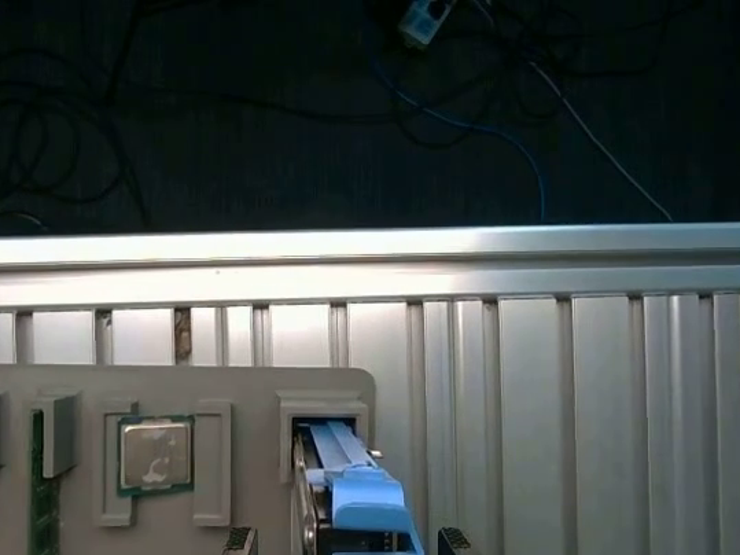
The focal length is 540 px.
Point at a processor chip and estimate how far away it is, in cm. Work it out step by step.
Position in the image: (155, 443)
Endpoints: (155, 418), (155, 492)
Size in pixels = 492 - 418 = 74 px
Actual size: about 3.6 cm
Depth = focal length * actual size / size in pixels = 540 * 3.6 / 74 = 26.3 cm
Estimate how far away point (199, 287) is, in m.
0.279
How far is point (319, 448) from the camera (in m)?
0.190
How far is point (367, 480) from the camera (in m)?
0.126
